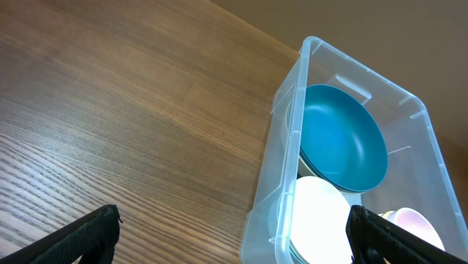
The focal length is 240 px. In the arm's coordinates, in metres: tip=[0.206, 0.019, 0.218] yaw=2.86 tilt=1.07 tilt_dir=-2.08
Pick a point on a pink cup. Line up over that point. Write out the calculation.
Pink cup: pixel (405, 217)
Where the gripper would land: (158, 259)
Gap right in the image ≈ 0.280 m
Gap up in the image ≈ 0.049 m
Image right, in the arm's axes = (cos(yaw), sin(yaw)) = (cos(2.86), sin(2.86)) = (-0.961, 0.278)
Image up, in the arm's axes = (-sin(yaw), cos(yaw)) = (-0.278, -0.961)
Move = gap right * image right + gap up * image up = 0.280 * (-0.961, 0.278) + 0.049 * (-0.278, -0.961) = (-0.283, 0.031) m
Target = tip + move = (0.206, 0.019) + (-0.283, 0.031) = (-0.077, 0.050) m
Length of the move = sqrt((-0.283)^2 + 0.031^2) = 0.285 m
Lined up already (within 0.02 m)? 0.285 >= 0.02, so no
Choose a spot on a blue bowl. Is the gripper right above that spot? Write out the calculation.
Blue bowl: pixel (344, 149)
Where the gripper would land: (158, 259)
Gap right in the image ≈ 0.310 m
Gap up in the image ≈ 0.197 m
Image right, in the arm's axes = (cos(yaw), sin(yaw)) = (cos(2.86), sin(2.86)) = (-0.961, 0.278)
Image up, in the arm's axes = (-sin(yaw), cos(yaw)) = (-0.278, -0.961)
Move = gap right * image right + gap up * image up = 0.310 * (-0.961, 0.278) + 0.197 * (-0.278, -0.961) = (-0.353, -0.103) m
Target = tip + move = (0.206, 0.019) + (-0.353, -0.103) = (-0.147, -0.084) m
Length of the move = sqrt((-0.353)^2 + (-0.103)^2) = 0.368 m
Lined up (within 0.02 m)? 0.368 >= 0.02, so no
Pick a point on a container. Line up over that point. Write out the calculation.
Container: pixel (417, 188)
Where the gripper would land: (158, 259)
Gap right in the image ≈ 0.388 m
Gap up in the image ≈ 0.112 m
Image right, in the arm's axes = (cos(yaw), sin(yaw)) = (cos(2.86), sin(2.86)) = (-0.961, 0.278)
Image up, in the arm's axes = (-sin(yaw), cos(yaw)) = (-0.278, -0.961)
Move = gap right * image right + gap up * image up = 0.388 * (-0.961, 0.278) + 0.112 * (-0.278, -0.961) = (-0.404, 0.000) m
Target = tip + move = (0.206, 0.019) + (-0.404, 0.000) = (-0.198, 0.019) m
Length of the move = sqrt((-0.404)^2 + 0.000^2) = 0.404 m
Lined up already (within 0.02 m)? 0.404 >= 0.02, so no
